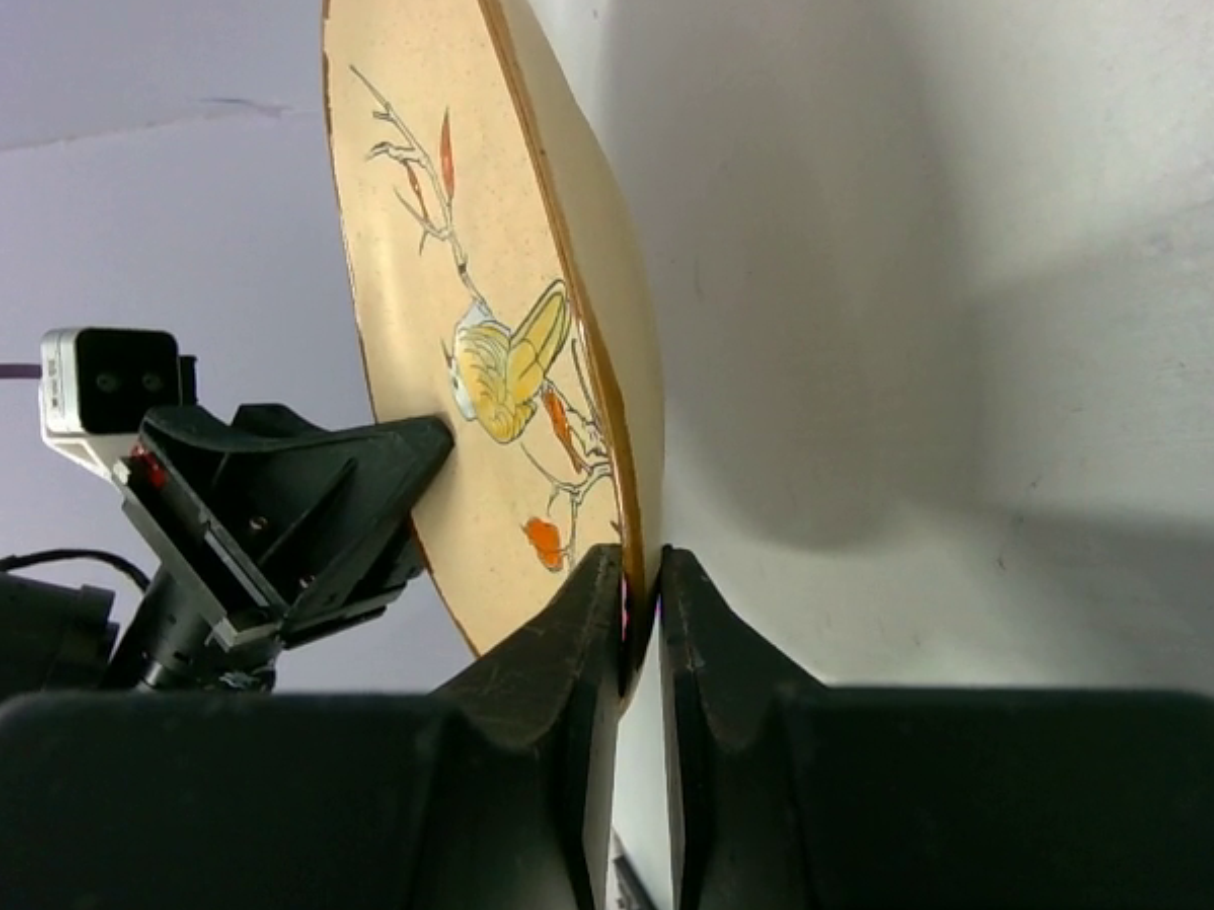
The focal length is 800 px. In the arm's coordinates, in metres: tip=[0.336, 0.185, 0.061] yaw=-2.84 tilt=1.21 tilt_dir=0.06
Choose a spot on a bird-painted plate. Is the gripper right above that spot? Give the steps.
Bird-painted plate: at (505, 317)
Where the gripper would land: (875, 493)
Gap right in the image ~ -0.072 m
Gap up in the image ~ 0.018 m
Image right, in the arm's axes = (cos(yaw), sin(yaw)) = (cos(-2.84), sin(-2.84)) = (-0.955, -0.297)
Image up, in the arm's axes = (-sin(yaw), cos(yaw)) = (0.297, -0.955)
Move = gap right * image right + gap up * image up = -0.072 * (-0.955, -0.297) + 0.018 * (0.297, -0.955) = (0.074, 0.004) m
Target = tip + move = (0.336, 0.185) + (0.074, 0.004) = (0.410, 0.189) m
Distance to move = sqrt(0.074**2 + 0.004**2) = 0.074 m
Lined up (within 0.02 m)? 0.074 >= 0.02, so no
